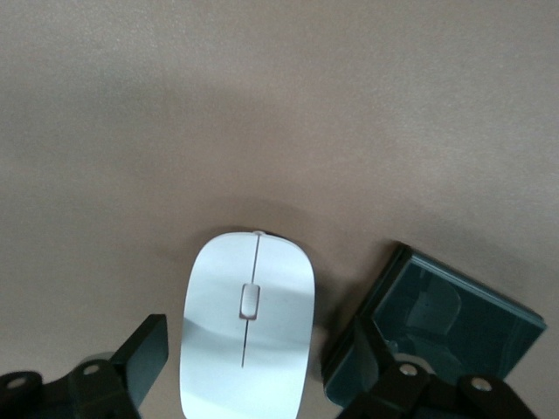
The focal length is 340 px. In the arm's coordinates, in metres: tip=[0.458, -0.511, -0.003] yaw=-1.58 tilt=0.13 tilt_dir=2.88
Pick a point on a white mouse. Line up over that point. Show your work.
White mouse: at (246, 323)
Going straight down, the gripper lands at: (261, 341)
Error right in the image ≈ -0.003 m
Error up in the image ≈ 0.022 m
Image right, in the arm's axes = (cos(yaw), sin(yaw)) = (cos(-1.58), sin(-1.58)) = (-0.009, -1.000)
Image up, in the arm's axes = (-sin(yaw), cos(yaw)) = (1.000, -0.009)
Move = error right × image right + error up × image up = -0.003 × (-0.009, -1.000) + 0.022 × (1.000, -0.009) = (0.022, 0.003) m
New position = tip + move = (0.458, -0.511) + (0.022, 0.003) = (0.480, -0.508) m
Distance to move = √(0.022² + 0.003²) = 0.022 m
Lined up before moving (within 0.02 m)? 0.022 ≥ 0.02, so no
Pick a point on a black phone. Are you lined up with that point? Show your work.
Black phone: at (445, 332)
Going straight down, the gripper lands at: (261, 341)
Error right in the image ≈ 0.084 m
Error up in the image ≈ 0.011 m
Image right, in the arm's axes = (cos(yaw), sin(yaw)) = (cos(-1.58), sin(-1.58)) = (-0.009, -1.000)
Image up, in the arm's axes = (-sin(yaw), cos(yaw)) = (1.000, -0.009)
Move = error right × image right + error up × image up = 0.084 × (-0.009, -1.000) + 0.011 × (1.000, -0.009) = (0.010, -0.084) m
New position = tip + move = (0.458, -0.511) + (0.010, -0.084) = (0.468, -0.595) m
Distance to move = √(0.010² + (-0.084)²) = 0.085 m
Lined up (within 0.02 m)? 0.085 ≥ 0.02, so no
